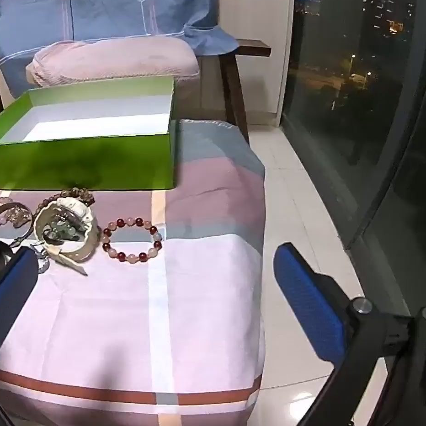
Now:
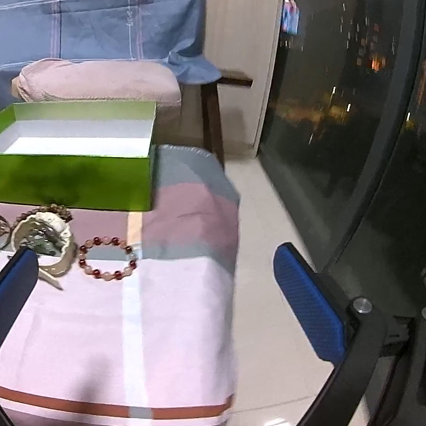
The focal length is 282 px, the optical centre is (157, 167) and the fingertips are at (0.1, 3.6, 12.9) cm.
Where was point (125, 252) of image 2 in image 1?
[149, 232]
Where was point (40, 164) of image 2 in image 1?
[60, 149]
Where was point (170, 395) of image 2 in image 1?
[196, 380]
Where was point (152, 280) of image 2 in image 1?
[178, 261]
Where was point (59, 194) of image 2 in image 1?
[81, 177]
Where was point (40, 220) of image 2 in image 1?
[62, 205]
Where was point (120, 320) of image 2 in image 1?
[146, 303]
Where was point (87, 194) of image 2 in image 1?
[109, 175]
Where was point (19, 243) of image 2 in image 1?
[42, 231]
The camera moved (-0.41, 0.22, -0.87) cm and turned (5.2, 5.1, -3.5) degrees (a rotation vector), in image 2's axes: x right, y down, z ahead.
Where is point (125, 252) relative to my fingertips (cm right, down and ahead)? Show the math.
In image 1: (149, 232)
Lens distortion: small
With the camera's turn undone = (149, 232) rotated by (-5.2, -5.1, 3.5) degrees = (118, 259)
Disparity in x = 118 − 125 = -7 px, too small to triangulate
Depth by eye ≈ 27.4 cm
Right of the camera ≈ -3.2 cm
Down from the camera ≈ 8.5 cm
From the fingertips = (right, down, depth) − fingertips = (-3.2, 8.5, 27.4) − (0.1, 3.6, 12.9) = (-3.3, 4.9, 14.5) cm
Between the fingers? no
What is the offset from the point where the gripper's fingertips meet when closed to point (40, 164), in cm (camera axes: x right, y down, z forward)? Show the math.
In image 1: (60, 149)
Lens distortion: too large to triangulate
Depth by eye ≈ 30.0 cm
Right of the camera ≈ -13.2 cm
Down from the camera ≈ -0.4 cm
From the fingertips = (right, down, depth) − fingertips = (-13.2, -0.4, 30.0) − (0.1, 3.6, 12.9) = (-13.3, -4.0, 17.1) cm
Between the fingers? no
